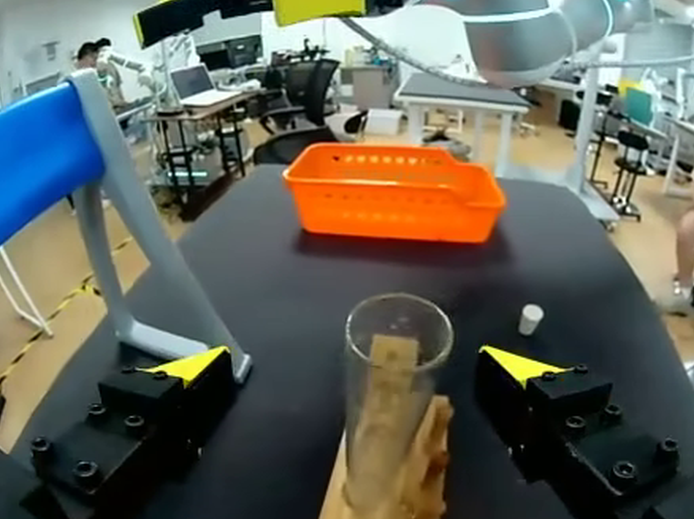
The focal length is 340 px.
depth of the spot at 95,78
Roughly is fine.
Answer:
Its depth is about 15 cm.
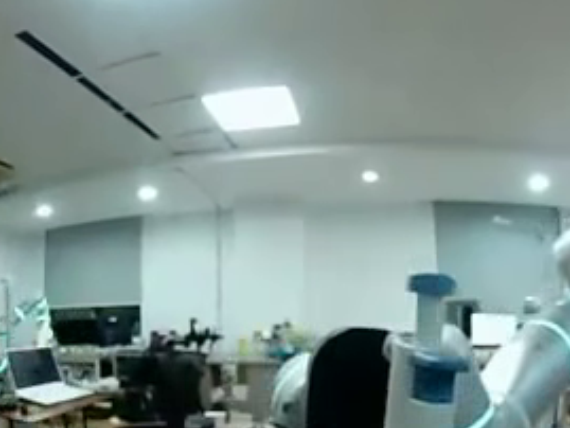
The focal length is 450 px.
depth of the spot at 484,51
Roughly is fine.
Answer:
Its depth is about 241 cm.
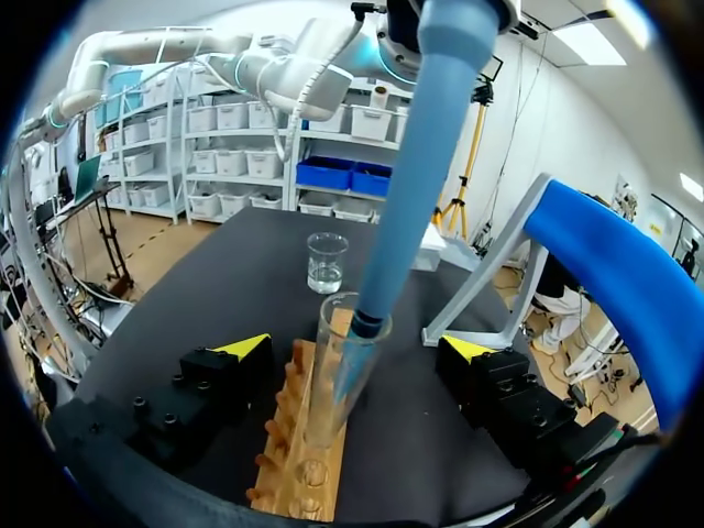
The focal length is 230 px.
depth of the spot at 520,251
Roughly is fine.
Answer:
Its depth is about 230 cm.
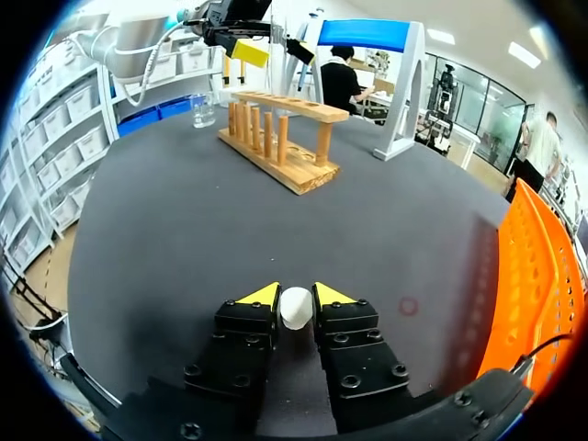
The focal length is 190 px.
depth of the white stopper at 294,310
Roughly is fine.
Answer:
Its depth is about 10 cm.
